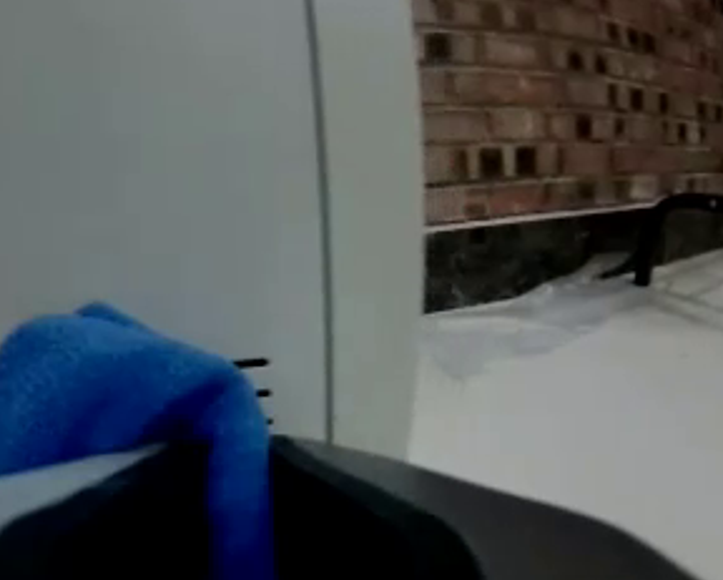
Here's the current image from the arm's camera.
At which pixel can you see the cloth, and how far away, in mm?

(124, 390), 83 millimeters

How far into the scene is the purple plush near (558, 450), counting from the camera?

No purple plush visible

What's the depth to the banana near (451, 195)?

Banana not found

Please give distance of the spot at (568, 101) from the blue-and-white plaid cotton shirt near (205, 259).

No blue-and-white plaid cotton shirt in this image

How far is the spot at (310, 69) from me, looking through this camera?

Approximately 100 millimeters

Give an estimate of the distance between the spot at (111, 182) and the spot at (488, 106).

Approximately 635 millimeters

